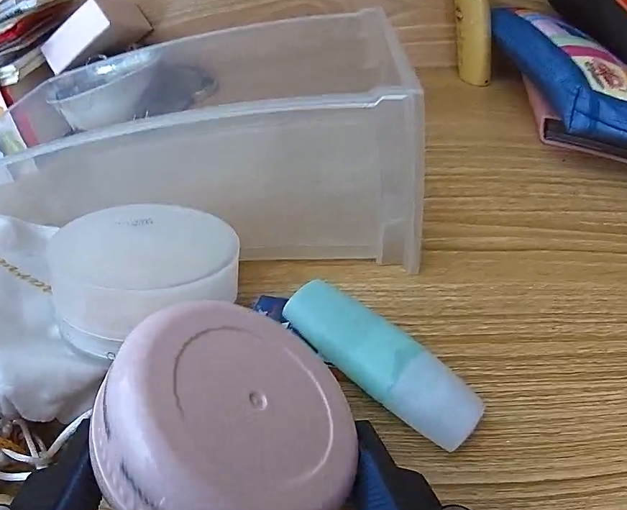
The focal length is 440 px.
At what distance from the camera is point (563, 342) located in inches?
5.85

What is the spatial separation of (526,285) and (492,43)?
9.48 inches

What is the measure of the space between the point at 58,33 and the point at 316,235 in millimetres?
297

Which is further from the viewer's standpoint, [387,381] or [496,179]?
[496,179]

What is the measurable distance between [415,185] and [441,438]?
87mm

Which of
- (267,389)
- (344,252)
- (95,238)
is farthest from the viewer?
(344,252)

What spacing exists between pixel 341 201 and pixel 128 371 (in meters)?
0.11

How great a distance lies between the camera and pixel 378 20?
23.2 cm

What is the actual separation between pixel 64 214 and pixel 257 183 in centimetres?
9.6

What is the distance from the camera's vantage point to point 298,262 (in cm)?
19.7

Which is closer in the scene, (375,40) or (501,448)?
(501,448)

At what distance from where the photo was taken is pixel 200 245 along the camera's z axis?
5.67 inches

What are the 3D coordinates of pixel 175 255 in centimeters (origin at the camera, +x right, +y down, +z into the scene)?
(-4.4, 0.0, 13.8)

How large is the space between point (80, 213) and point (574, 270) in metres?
0.23

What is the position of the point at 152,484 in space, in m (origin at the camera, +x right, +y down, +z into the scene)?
(-0.028, 0.041, 0.069)

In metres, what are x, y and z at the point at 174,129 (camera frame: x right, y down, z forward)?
(-0.049, -0.047, 0.153)

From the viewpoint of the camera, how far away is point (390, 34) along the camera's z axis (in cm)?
19.2

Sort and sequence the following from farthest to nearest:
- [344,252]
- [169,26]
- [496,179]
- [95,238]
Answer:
[169,26] > [496,179] > [344,252] > [95,238]

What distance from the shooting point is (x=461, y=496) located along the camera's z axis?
0.364 feet

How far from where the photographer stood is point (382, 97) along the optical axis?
13.9cm

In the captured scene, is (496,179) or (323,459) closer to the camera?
(323,459)

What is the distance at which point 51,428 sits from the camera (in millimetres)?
122

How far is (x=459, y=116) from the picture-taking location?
297mm
